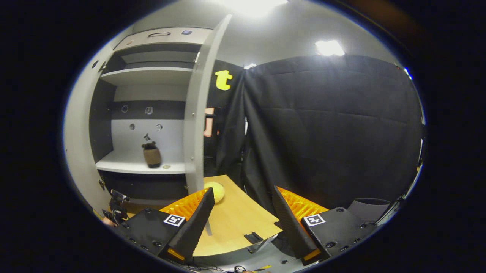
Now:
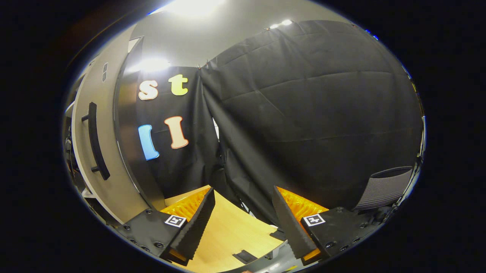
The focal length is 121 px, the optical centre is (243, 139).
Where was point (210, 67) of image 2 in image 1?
[256, 72]
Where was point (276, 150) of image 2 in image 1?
[293, 160]
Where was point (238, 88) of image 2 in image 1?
[279, 101]
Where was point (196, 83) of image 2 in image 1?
[238, 83]
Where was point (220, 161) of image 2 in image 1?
[240, 157]
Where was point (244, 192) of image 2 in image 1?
[253, 188]
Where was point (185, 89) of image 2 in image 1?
[228, 86]
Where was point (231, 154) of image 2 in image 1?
[252, 153]
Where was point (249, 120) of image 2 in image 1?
[280, 131]
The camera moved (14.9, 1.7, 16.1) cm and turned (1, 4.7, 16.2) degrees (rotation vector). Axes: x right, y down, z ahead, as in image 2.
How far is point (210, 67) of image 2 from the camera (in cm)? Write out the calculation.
Same point in image 1: (256, 72)
Lens distortion: too large to triangulate
Depth ≈ 101.6 cm
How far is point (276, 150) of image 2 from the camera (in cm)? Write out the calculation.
Same point in image 1: (293, 160)
Lens distortion: too large to triangulate
Depth ≈ 71.3 cm
